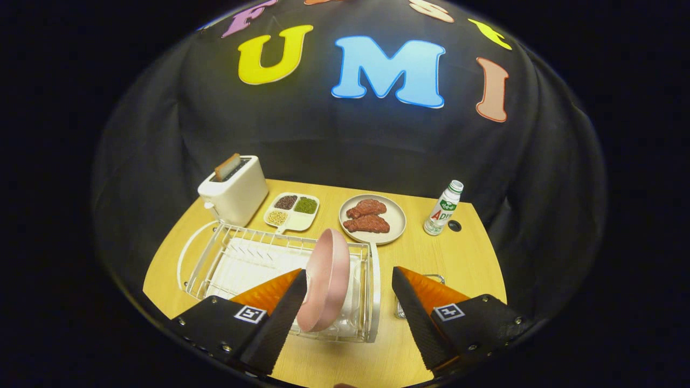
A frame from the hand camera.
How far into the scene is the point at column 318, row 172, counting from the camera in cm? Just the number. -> 68.1
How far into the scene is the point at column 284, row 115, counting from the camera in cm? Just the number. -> 53.7
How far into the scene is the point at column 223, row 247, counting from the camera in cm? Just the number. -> 39.7
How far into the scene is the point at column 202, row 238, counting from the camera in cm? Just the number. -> 41.6
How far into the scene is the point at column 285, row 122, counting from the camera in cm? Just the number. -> 55.6
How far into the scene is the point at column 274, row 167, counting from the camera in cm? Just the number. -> 69.0
